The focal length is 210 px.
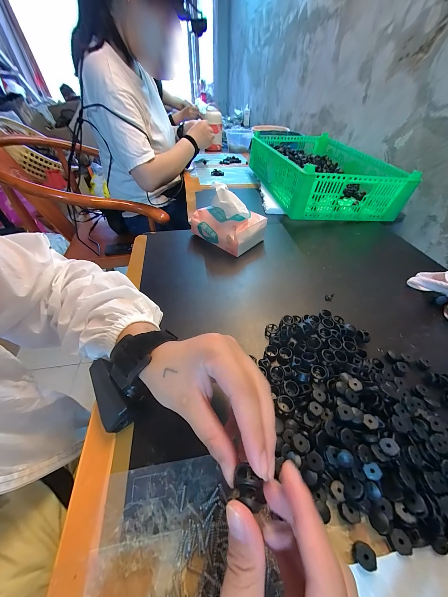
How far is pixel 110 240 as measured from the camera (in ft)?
3.363

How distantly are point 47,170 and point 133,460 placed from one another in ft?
6.801

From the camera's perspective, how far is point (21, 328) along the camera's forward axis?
9.85 inches

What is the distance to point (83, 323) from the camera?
23.7 cm

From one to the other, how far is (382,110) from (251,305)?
74.5 centimetres

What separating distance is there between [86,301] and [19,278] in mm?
75

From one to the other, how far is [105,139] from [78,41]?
20.6 centimetres

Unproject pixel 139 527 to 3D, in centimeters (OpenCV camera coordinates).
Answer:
(-6.5, 17.8, 16.2)

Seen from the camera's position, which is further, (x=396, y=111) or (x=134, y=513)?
(x=396, y=111)

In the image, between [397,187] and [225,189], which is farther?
[397,187]

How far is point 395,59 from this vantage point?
0.556 metres

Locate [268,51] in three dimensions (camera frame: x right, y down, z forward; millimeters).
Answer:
(279, -1553, 1312)

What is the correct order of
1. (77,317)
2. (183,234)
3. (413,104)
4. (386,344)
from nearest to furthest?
1. (77,317)
2. (386,344)
3. (183,234)
4. (413,104)

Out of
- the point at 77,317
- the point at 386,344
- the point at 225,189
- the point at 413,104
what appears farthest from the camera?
the point at 413,104

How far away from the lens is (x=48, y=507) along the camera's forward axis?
0.245 metres

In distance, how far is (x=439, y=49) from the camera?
1.529ft

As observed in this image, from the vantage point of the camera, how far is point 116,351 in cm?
19.0

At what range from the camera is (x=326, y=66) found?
2.746ft

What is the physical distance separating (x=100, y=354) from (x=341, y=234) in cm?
53.3

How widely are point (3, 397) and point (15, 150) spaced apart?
195.0cm

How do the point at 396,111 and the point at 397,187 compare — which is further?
the point at 396,111

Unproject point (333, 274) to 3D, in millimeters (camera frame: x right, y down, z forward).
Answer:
(203, -44, 387)

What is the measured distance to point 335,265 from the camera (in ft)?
1.339
